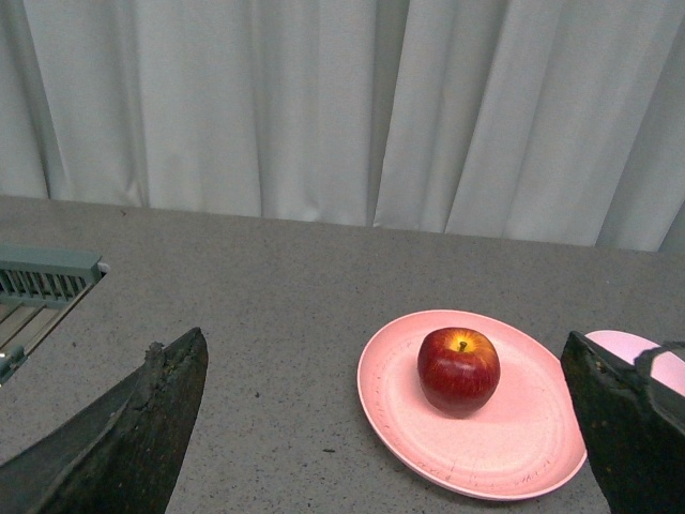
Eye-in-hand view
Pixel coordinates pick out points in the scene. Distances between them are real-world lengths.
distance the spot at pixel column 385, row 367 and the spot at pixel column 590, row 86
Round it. 50cm
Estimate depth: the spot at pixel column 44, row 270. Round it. 61cm
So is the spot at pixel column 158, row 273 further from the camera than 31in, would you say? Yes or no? No
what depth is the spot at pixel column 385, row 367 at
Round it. 47cm
